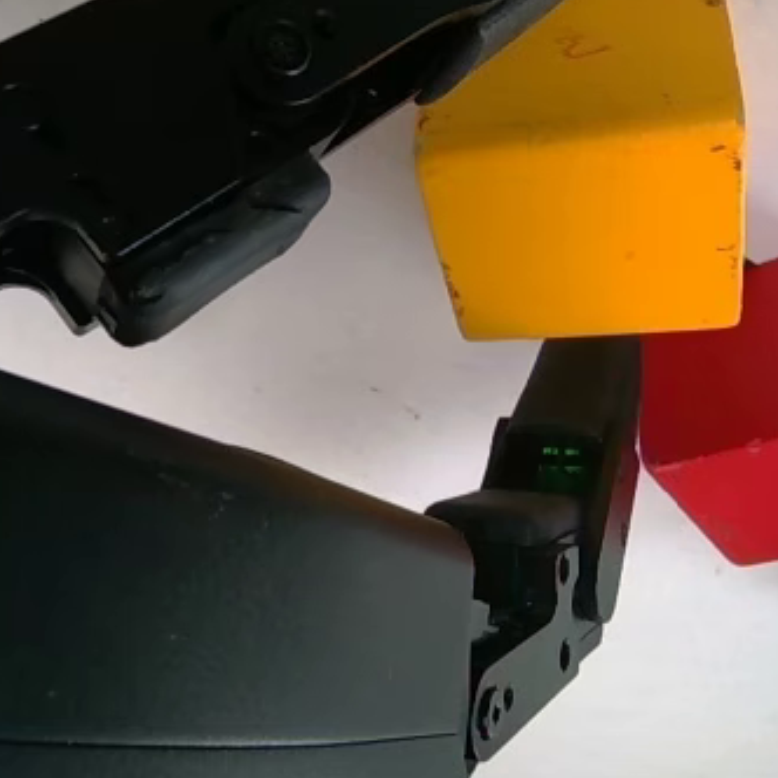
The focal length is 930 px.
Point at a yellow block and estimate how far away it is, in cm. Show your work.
Pixel: (582, 158)
Endpoints: (417, 161), (740, 144)
Size in pixels = sqrt((740 - 417)^2 + (161 - 144)^2) = 323 px
Actual size ≈ 4.7 cm
Distance from the camera = focal length * actual size / size in pixels = 930 * 4.7 / 323 = 13.5 cm
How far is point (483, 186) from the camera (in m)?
0.14
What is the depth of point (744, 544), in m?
0.21
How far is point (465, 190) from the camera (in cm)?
14.5
